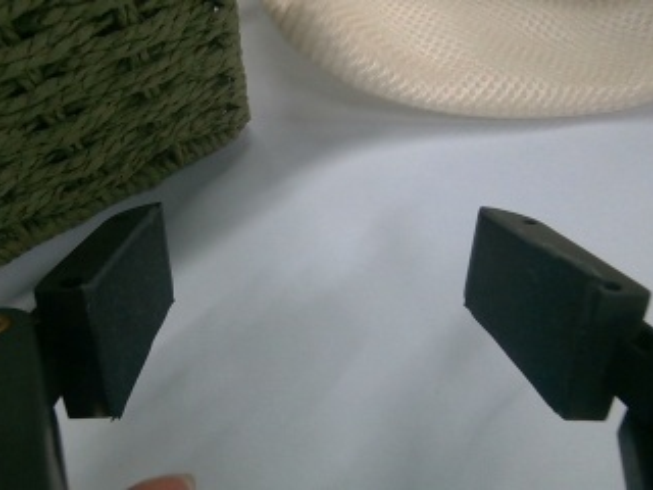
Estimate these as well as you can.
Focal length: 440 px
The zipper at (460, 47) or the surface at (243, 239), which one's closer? no zipper in this image
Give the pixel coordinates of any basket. (11, 133)
